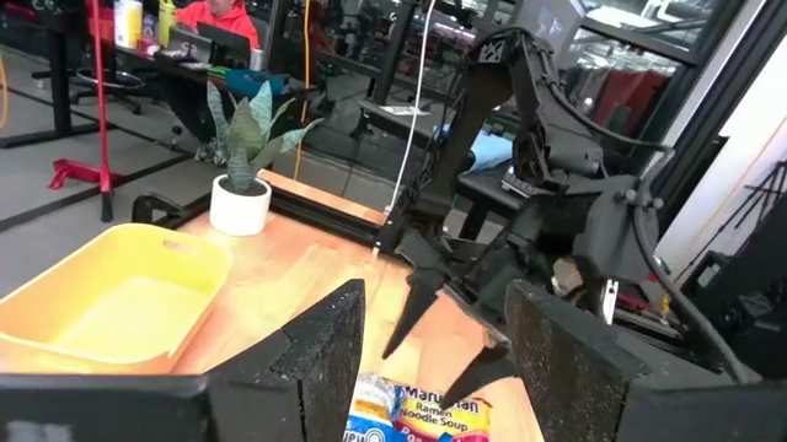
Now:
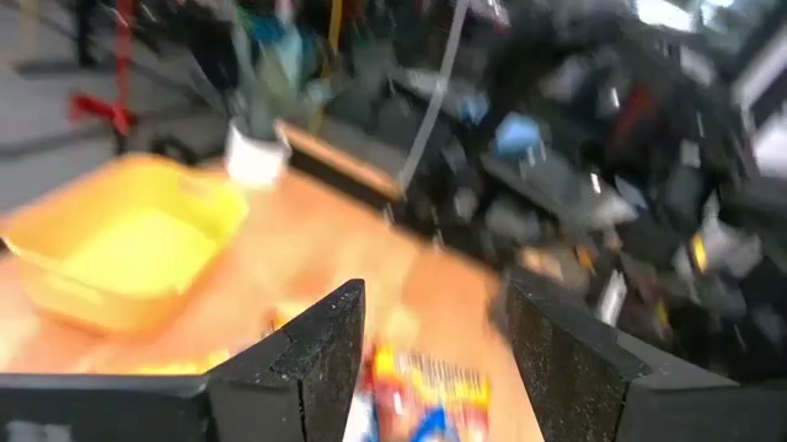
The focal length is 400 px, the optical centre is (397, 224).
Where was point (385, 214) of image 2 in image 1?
[375, 249]
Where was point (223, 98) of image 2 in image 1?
[206, 149]
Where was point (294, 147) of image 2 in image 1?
[276, 193]
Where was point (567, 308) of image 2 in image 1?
on the gripper
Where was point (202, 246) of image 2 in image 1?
[192, 304]
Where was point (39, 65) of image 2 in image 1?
[21, 139]
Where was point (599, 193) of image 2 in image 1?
hidden
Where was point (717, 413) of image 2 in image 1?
on the gripper
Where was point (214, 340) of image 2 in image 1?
hidden
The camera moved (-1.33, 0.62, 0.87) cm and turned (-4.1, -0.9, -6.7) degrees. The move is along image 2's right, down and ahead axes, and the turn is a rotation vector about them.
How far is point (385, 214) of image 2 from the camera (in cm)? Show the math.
Same point in image 1: (375, 249)
Lens distortion: small
Without the rotation = (375, 249) rotated by (4.1, 0.9, 6.7) degrees = (380, 218)
Parallax in x = 380 − 385 = -5 px, too small to triangulate
Depth by eye ≈ 77.1 cm
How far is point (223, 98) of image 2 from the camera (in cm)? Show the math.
Same point in image 1: (206, 149)
Lens distortion: small
Without the rotation = (206, 149) rotated by (4.1, 0.9, 6.7) degrees = (222, 98)
Parallax in x = 222 − 223 = -1 px, too small to triangulate
Depth by eye ≈ 269.4 cm
